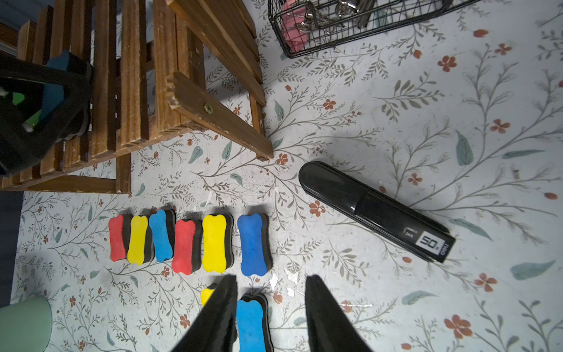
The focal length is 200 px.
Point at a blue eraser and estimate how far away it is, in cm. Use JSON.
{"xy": [253, 224], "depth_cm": 25.1}
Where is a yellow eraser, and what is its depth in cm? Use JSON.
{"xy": [218, 260], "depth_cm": 26.5}
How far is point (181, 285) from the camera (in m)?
0.30
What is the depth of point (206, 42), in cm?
17.2
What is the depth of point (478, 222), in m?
0.19
